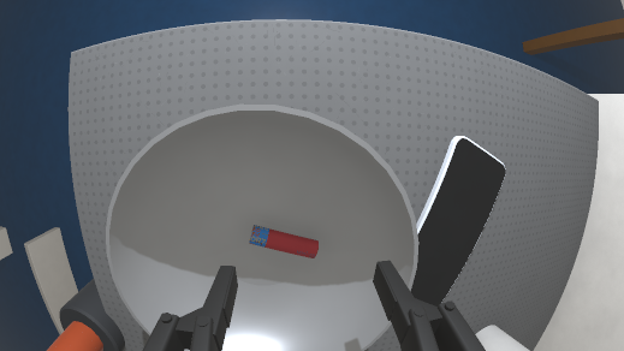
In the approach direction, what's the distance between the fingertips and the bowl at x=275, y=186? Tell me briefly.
Estimated 0.077m.
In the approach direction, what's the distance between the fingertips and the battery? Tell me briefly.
Estimated 0.058m.
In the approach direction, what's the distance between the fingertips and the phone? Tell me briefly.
Estimated 0.072m.
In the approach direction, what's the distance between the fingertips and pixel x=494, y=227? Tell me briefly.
Estimated 0.078m.
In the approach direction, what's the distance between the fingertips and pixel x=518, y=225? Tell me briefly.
Estimated 0.079m.
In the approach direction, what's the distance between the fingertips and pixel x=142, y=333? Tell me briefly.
Estimated 0.054m.
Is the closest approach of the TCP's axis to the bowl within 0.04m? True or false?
true
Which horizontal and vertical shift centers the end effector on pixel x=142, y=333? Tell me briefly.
That's 0.164m left and 0.150m down.
